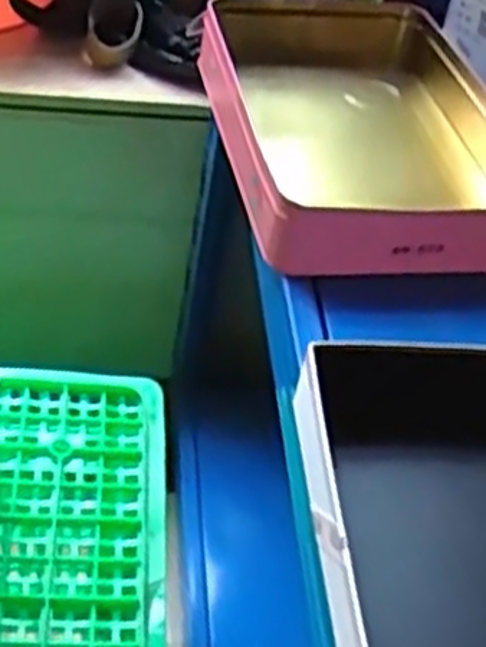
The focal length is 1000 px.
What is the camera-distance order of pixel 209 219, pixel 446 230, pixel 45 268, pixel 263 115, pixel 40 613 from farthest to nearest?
pixel 45 268 > pixel 209 219 > pixel 263 115 > pixel 40 613 > pixel 446 230

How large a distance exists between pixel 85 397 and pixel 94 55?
1.499 ft

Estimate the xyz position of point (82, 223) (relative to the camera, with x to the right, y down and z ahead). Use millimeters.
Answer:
(-211, -131, 1294)

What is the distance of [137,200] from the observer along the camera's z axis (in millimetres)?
1255

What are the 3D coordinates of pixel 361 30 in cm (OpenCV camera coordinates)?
(10.8, -26.8, 90.9)

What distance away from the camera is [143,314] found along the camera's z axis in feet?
4.715

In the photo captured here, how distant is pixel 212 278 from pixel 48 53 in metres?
0.327

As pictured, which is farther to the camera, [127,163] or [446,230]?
[127,163]

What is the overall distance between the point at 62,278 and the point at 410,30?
666mm

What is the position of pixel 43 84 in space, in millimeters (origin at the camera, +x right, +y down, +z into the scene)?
(-229, -275, 1119)

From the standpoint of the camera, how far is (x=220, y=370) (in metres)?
1.220

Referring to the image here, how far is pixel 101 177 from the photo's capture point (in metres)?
1.217

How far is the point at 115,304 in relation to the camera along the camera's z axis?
4.681ft

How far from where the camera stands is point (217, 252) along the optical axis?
117.6cm

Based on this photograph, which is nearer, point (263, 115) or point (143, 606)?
point (143, 606)

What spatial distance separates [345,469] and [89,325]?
3.097 ft

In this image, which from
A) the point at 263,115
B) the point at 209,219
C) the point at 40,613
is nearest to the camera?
the point at 40,613

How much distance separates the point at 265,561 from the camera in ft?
3.828

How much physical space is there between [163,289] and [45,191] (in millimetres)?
240

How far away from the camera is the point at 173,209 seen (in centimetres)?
127.1

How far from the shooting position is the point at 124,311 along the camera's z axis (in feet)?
4.712

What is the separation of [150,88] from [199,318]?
28.8cm

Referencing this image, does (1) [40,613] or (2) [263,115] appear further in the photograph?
(2) [263,115]
